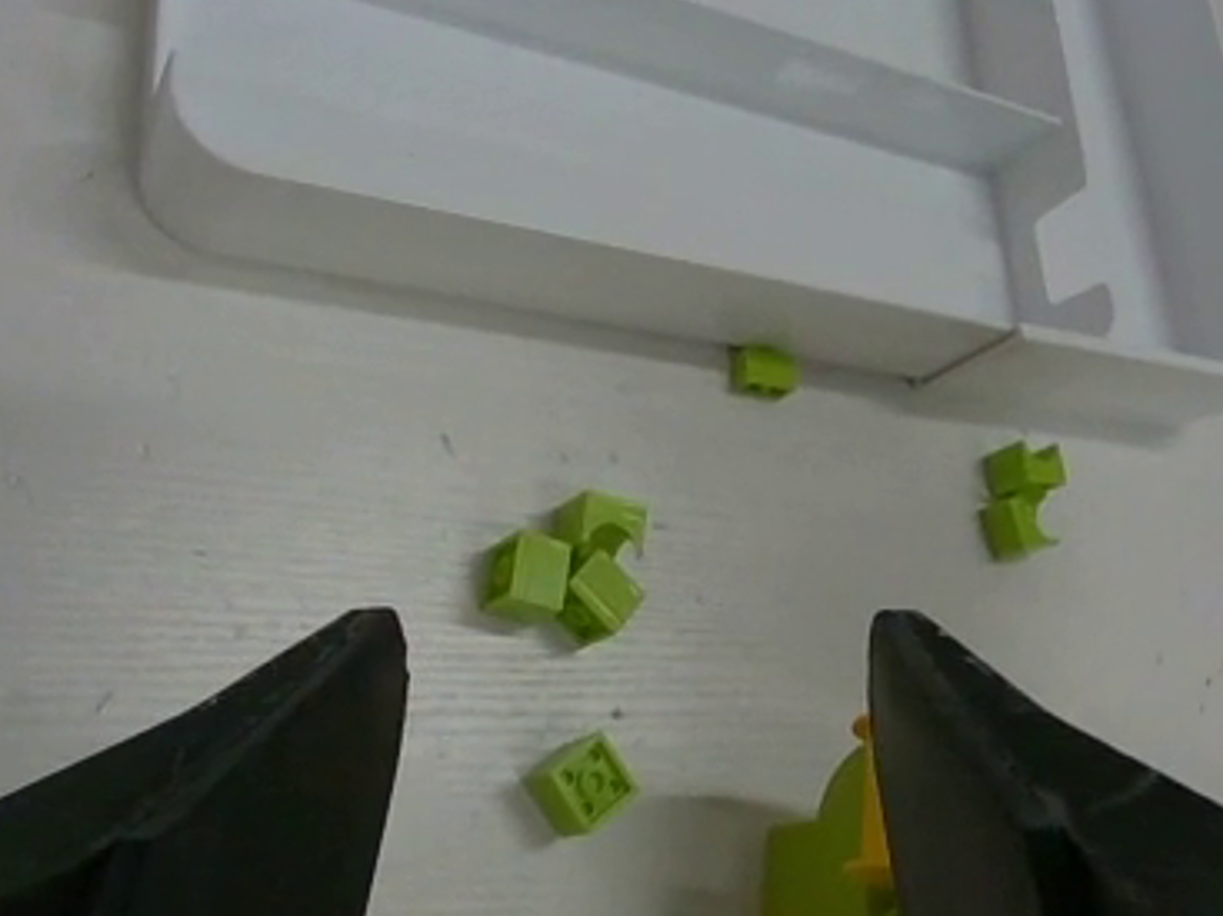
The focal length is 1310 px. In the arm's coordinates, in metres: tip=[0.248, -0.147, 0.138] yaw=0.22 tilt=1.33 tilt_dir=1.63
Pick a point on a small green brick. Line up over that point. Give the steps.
Small green brick: pixel (581, 784)
Where the gripper would land: (313, 804)
Gap right in the image: about 0.053 m
Gap up in the image: about 0.007 m
Image right, in the arm's axes = (cos(yaw), sin(yaw)) = (cos(0.22), sin(0.22)) = (0.976, 0.218)
Image up, in the arm's axes = (-sin(yaw), cos(yaw)) = (-0.218, 0.976)
Move = gap right * image right + gap up * image up = 0.053 * (0.976, 0.218) + 0.007 * (-0.218, 0.976) = (0.050, 0.018) m
New position = tip + move = (0.248, -0.147) + (0.050, 0.018) = (0.298, -0.129) m
Distance to move = sqrt(0.050^2 + 0.018^2) = 0.053 m
Lined up already (within 0.02 m)? 0.053 >= 0.02, so no
